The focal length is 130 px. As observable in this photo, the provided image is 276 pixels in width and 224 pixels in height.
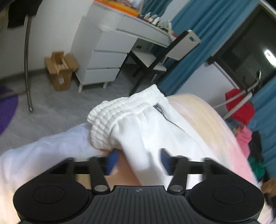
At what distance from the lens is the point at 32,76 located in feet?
3.008

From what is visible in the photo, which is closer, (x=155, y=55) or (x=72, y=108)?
(x=72, y=108)

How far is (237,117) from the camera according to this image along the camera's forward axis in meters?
1.110

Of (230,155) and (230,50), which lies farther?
(230,50)

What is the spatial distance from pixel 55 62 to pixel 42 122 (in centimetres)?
57.8

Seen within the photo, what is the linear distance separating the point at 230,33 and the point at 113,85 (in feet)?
5.834

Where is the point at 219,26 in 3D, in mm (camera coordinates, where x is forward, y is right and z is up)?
(1145, 1147, 1313)

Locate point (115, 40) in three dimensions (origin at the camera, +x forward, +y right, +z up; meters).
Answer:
(0.868, -0.176, 0.639)

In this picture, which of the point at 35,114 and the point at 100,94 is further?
the point at 100,94

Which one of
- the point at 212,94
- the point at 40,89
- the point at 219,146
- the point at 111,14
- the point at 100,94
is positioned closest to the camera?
the point at 219,146

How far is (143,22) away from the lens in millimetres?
841

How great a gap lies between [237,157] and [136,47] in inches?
68.85

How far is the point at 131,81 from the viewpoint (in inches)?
66.87

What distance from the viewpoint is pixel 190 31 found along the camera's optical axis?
87.2 centimetres

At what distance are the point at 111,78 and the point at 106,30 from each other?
0.559 m

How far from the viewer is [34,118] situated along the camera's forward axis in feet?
2.458

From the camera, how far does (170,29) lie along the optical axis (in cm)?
127.9

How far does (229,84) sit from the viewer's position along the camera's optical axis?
1380 millimetres

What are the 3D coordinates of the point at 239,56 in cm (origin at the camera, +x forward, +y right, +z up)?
(121.3, 144.6, 91.4)

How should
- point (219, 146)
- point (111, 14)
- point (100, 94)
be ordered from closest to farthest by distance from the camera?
point (219, 146), point (111, 14), point (100, 94)

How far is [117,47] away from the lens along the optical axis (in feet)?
3.096

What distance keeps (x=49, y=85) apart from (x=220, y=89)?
81.37 inches

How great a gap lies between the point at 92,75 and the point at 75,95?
0.812 ft
